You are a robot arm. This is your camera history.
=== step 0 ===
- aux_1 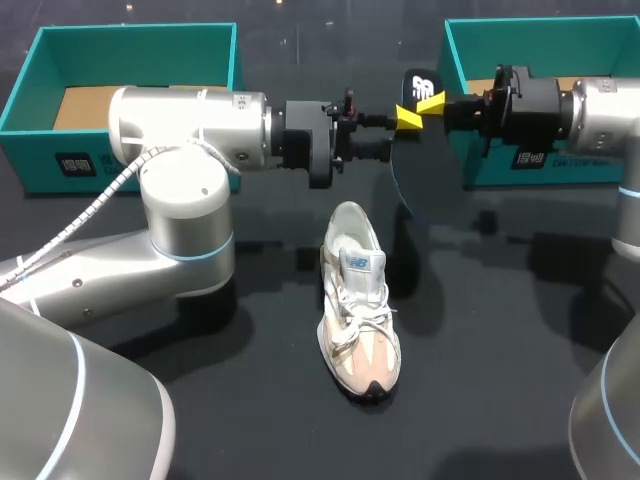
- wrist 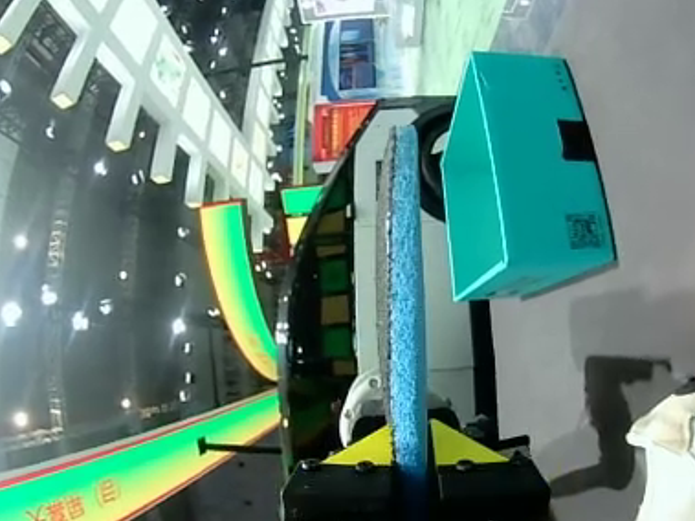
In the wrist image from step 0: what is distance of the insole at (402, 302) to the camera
approximately 0.09 m
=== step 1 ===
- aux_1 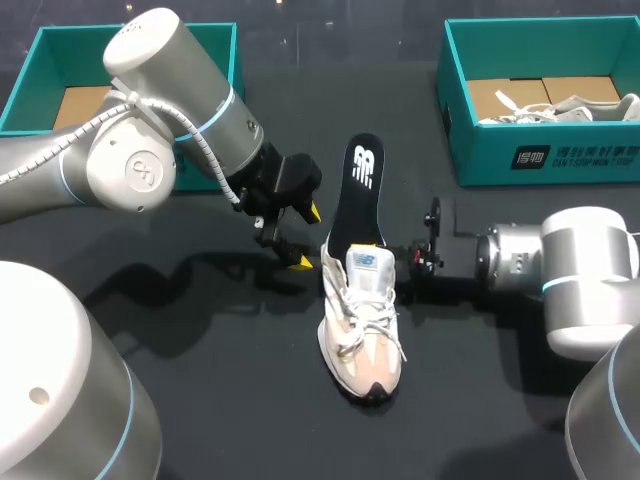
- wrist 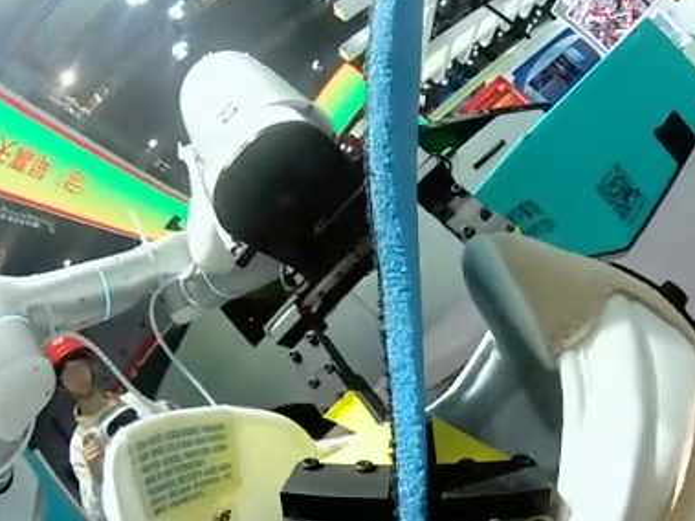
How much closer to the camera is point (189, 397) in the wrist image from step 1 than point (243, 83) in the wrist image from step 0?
4.99 m
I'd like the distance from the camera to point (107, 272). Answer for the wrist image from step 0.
approximately 5.43 m
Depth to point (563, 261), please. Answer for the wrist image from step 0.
approximately 0.38 m
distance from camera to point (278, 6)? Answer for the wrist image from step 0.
approximately 7.26 m
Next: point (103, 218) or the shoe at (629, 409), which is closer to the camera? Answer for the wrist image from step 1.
the shoe at (629, 409)
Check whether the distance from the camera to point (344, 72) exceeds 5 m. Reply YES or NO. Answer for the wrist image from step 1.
YES
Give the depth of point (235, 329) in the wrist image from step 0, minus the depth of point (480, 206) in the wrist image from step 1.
6.96 m
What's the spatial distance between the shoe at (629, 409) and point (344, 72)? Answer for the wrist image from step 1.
approximately 7.81 m
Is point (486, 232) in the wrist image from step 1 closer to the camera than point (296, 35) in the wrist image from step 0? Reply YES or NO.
YES
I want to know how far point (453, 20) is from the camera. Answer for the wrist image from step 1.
approximately 6.81 m
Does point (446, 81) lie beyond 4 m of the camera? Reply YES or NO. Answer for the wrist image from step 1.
YES
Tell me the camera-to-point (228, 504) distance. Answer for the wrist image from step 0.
approximately 5.99 m
